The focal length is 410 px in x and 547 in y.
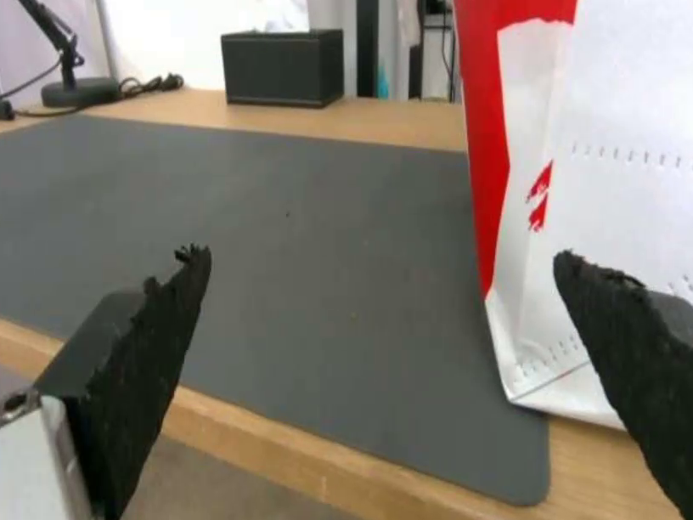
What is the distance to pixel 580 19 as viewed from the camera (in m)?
0.17

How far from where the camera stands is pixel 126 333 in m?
0.09

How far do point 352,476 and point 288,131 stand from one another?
511mm

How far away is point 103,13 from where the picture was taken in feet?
3.34

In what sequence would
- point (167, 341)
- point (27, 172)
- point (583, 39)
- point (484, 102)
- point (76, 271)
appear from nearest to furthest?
1. point (167, 341)
2. point (583, 39)
3. point (484, 102)
4. point (76, 271)
5. point (27, 172)

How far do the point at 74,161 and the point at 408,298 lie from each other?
0.52 meters

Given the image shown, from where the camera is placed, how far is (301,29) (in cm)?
78.6

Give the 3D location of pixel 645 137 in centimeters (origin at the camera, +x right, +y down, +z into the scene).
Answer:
(12.2, -3.8, 16.7)

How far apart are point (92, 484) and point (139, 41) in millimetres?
1119

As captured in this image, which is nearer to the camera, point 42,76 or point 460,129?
point 460,129

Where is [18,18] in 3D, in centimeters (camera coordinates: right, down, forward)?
(-85.0, -47.0, 107.0)

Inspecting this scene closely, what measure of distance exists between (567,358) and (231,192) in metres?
0.37

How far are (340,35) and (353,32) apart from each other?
0.870 feet

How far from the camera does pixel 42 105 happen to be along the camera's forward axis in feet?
2.82

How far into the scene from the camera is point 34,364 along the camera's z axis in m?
0.29

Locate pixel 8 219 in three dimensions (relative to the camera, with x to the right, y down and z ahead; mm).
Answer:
(-360, -32, 440)

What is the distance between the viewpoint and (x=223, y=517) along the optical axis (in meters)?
1.14

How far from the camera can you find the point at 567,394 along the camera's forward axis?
205 mm

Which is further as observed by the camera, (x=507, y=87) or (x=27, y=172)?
(x=27, y=172)

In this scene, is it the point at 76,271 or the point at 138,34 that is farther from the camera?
the point at 138,34

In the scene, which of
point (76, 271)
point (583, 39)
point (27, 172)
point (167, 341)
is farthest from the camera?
point (27, 172)

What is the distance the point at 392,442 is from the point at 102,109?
0.85 metres

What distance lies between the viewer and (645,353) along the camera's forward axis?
3.57 inches
